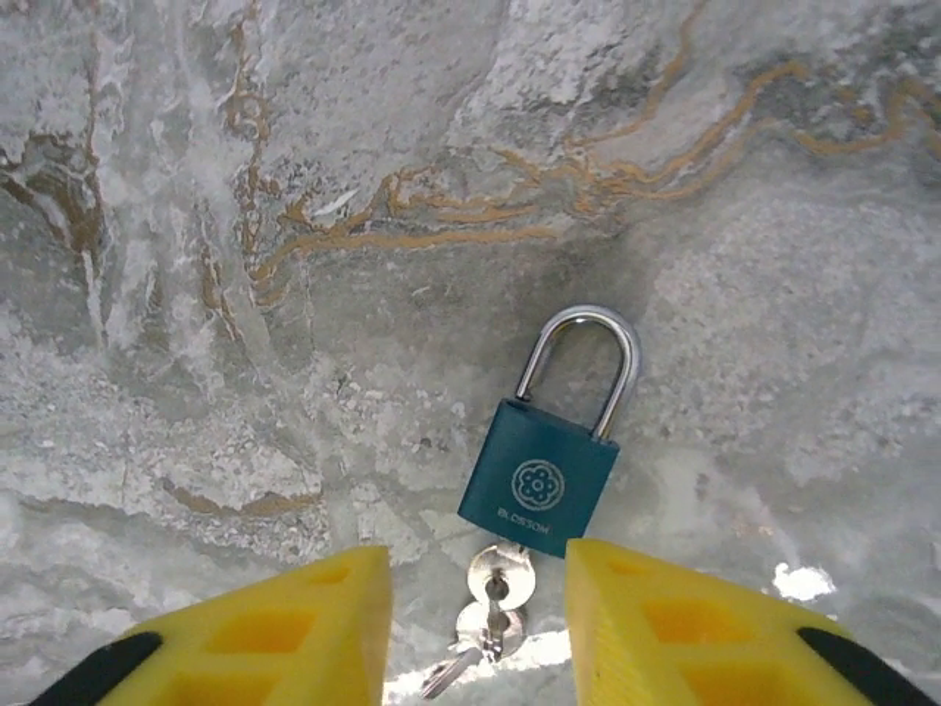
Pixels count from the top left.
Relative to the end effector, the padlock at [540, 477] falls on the right.
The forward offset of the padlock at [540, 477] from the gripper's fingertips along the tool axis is 0.02 metres.
